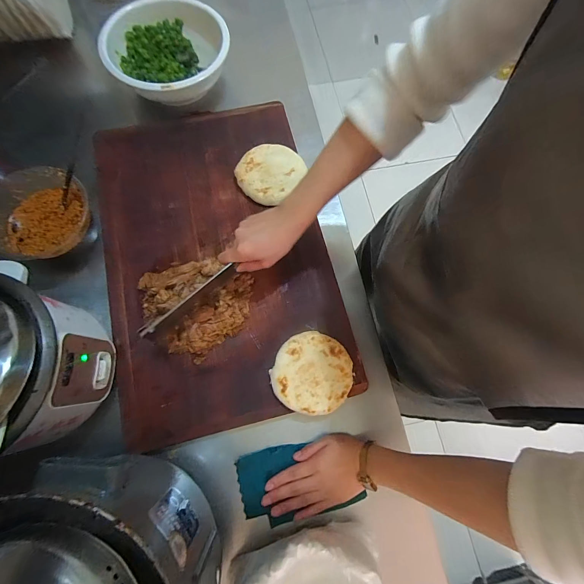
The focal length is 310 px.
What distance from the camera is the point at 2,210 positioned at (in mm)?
513

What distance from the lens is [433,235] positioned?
0.962 ft

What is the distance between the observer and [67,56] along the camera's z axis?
28.08 inches

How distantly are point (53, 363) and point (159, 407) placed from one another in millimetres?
169

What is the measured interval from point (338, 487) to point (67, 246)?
1.855ft

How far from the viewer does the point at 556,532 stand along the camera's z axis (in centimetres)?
21.8

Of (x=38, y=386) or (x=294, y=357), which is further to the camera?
(x=294, y=357)

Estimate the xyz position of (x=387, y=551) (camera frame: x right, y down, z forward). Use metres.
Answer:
(0.169, 0.461, 0.542)

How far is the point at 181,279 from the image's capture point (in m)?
0.495

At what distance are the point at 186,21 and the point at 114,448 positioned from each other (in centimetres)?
82.0

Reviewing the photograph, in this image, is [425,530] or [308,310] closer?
[308,310]

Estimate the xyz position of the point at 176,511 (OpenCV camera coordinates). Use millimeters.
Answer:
(-128, 246, 341)

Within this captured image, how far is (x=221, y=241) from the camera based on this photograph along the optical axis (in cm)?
54.7

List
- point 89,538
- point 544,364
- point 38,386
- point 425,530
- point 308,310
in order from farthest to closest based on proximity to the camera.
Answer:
point 425,530, point 308,310, point 38,386, point 89,538, point 544,364

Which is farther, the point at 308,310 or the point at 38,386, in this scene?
the point at 308,310

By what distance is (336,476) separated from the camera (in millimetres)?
443

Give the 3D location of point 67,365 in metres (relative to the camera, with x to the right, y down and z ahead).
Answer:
(-0.266, 0.088, 0.362)

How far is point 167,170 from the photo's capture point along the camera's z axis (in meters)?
0.581

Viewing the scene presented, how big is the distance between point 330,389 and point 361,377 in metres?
0.059

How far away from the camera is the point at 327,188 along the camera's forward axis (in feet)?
1.299

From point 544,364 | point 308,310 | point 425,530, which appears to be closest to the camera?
point 544,364

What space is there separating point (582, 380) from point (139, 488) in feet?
1.325

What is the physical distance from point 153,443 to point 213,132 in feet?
1.857
